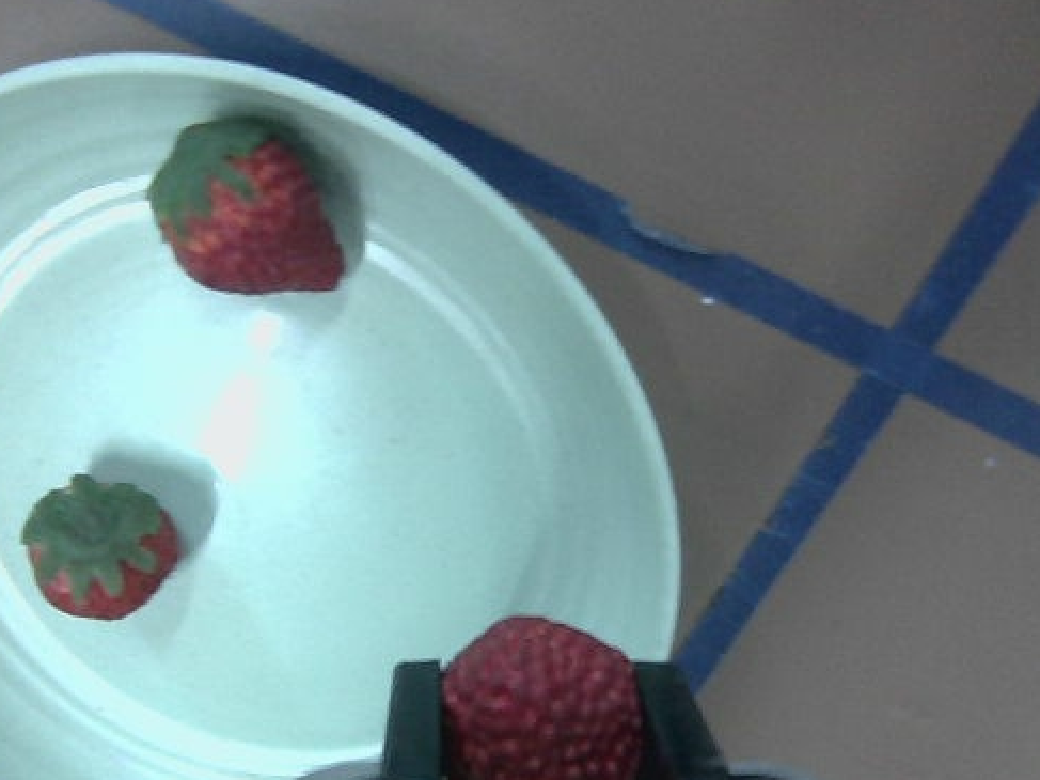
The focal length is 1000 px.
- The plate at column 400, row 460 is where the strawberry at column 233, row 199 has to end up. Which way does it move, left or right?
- Right.
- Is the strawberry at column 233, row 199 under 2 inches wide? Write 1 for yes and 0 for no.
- 1
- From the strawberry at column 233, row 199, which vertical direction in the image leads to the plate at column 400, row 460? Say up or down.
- Down.
